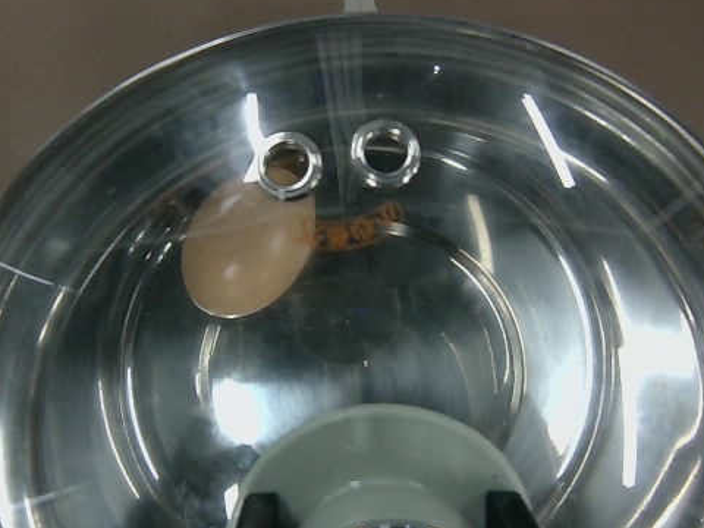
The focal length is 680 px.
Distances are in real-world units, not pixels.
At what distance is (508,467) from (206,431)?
15.0 cm

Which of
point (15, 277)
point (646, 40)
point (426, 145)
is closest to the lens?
point (15, 277)

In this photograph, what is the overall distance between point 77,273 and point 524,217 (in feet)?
0.50

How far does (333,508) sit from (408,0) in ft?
0.74

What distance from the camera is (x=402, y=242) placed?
26.3 cm

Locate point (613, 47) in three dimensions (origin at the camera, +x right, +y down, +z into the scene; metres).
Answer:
(0.114, -0.094, 0.300)

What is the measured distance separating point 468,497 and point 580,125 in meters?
0.11

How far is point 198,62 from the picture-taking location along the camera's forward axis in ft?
0.58

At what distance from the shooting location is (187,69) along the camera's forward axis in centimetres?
17.8

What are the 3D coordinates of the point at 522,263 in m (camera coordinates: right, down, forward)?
(0.065, 0.000, 0.261)

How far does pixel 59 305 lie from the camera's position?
0.19m

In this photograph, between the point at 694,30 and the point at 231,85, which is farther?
the point at 694,30

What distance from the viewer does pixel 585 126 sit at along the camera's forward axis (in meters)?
0.19

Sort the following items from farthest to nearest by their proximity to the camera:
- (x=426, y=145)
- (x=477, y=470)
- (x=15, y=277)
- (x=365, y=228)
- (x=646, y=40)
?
(x=646, y=40) > (x=365, y=228) > (x=426, y=145) > (x=15, y=277) > (x=477, y=470)

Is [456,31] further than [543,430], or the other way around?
[543,430]

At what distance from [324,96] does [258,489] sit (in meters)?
0.11

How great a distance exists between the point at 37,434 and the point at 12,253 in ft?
0.19

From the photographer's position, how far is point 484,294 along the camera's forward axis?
272 mm

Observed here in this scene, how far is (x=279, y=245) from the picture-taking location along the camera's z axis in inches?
9.63

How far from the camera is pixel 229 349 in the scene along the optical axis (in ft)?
0.89

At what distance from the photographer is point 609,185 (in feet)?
0.66

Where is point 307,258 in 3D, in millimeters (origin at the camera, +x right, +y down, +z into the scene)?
(-17, -2, 254)

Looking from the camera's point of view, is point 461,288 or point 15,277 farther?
point 461,288
